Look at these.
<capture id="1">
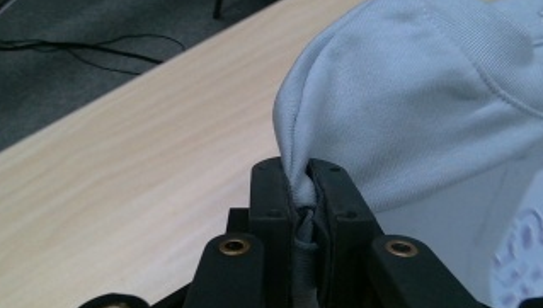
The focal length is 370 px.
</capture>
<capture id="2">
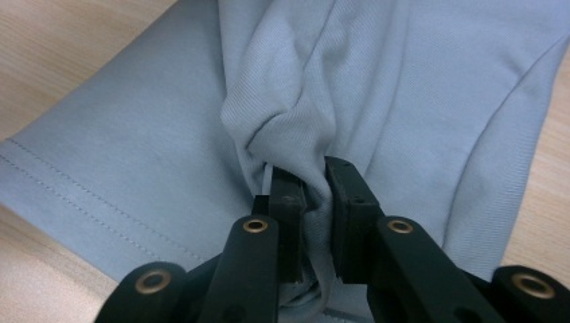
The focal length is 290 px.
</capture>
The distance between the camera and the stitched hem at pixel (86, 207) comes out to 10 cm.
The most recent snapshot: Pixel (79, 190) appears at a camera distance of 10 cm.
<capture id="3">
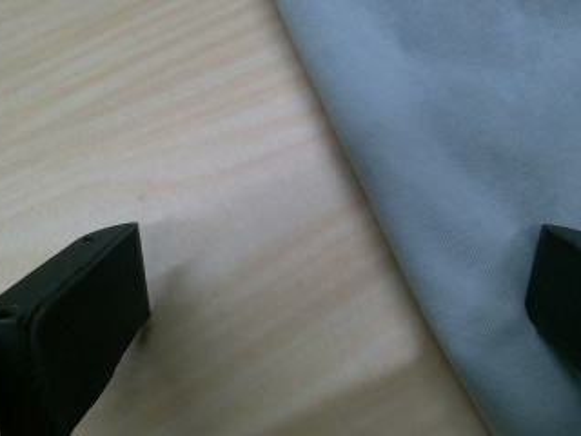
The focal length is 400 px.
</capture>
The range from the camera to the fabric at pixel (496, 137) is 10 cm.
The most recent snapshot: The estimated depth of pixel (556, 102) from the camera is 10 cm.
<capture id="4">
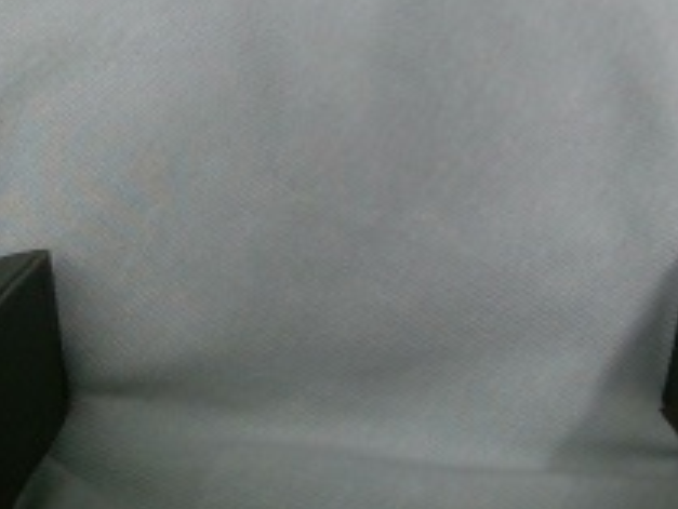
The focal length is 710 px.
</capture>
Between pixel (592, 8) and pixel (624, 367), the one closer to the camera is pixel (624, 367).
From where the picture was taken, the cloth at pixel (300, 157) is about 11 cm away.
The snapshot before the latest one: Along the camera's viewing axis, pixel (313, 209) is 11 cm out.
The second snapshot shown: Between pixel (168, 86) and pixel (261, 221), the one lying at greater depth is pixel (168, 86).
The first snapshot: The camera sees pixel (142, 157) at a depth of 30 cm.
